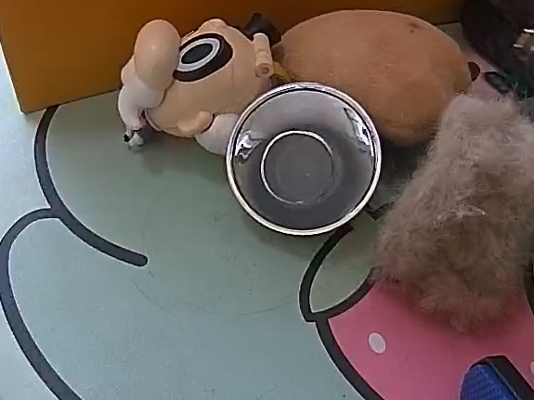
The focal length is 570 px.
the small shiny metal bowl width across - 4 centimetres.
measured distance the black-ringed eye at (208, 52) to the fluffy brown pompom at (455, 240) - 7 centimetres.
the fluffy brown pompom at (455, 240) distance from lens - 11 centimetres.
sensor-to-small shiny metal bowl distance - 14 centimetres.
